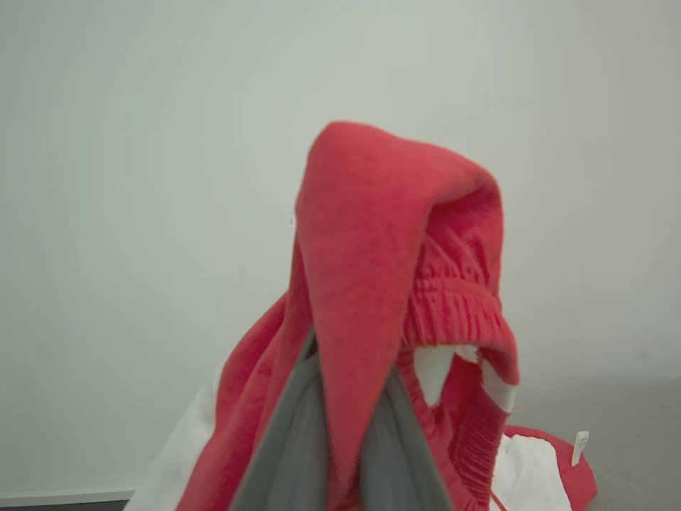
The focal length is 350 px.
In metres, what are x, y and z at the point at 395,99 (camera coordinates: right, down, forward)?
(0.095, -0.274, 0.623)

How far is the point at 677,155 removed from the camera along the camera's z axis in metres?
0.721

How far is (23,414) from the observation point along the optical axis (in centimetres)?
60.3

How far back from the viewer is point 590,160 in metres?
0.693

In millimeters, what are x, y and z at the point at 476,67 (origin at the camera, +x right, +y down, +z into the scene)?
(244, -340, 634)

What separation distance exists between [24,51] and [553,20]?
0.894 meters

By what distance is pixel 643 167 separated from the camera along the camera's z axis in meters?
0.712

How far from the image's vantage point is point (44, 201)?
0.565 meters

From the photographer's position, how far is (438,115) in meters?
0.637

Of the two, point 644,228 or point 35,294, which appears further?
point 644,228

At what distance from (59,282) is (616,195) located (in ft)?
3.563

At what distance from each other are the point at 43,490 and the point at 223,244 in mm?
608

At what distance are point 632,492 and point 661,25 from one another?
0.873 m

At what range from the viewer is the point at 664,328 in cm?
79.0

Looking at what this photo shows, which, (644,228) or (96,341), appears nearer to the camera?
(96,341)

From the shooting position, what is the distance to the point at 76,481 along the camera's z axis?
63.3 centimetres

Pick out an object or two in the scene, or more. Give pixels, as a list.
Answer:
- small white tag (580, 447)
